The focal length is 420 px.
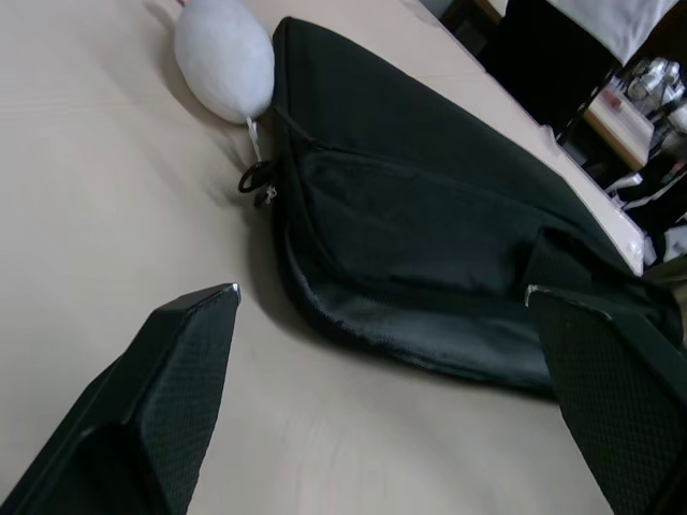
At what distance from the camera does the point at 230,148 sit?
25.3 centimetres

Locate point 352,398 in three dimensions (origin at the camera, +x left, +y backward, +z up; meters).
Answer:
(-0.004, -0.189, -0.065)

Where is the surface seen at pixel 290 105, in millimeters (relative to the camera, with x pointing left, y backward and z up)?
(31, -253, 89)

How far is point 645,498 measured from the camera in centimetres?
6.4

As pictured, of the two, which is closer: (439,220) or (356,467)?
(356,467)

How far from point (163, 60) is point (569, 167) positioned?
23.79 inches

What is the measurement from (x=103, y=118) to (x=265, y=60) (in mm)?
97

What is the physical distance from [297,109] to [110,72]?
11.1 centimetres

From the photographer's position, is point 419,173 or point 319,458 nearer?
point 319,458

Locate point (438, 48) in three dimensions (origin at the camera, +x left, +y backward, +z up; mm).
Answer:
(-153, -669, 327)

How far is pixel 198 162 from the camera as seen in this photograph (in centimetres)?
23.3

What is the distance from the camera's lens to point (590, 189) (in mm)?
647

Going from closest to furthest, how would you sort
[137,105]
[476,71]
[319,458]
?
[319,458], [137,105], [476,71]

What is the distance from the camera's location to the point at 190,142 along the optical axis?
24.0cm

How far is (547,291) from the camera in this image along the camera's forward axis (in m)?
0.096

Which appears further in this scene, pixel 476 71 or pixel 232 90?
pixel 476 71

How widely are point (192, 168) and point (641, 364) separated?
21.7 cm

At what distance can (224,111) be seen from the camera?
0.254 metres

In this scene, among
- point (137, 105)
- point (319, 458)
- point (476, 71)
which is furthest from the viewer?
point (476, 71)

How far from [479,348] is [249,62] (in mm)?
207

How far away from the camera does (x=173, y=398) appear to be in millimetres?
65

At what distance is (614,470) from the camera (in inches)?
2.74
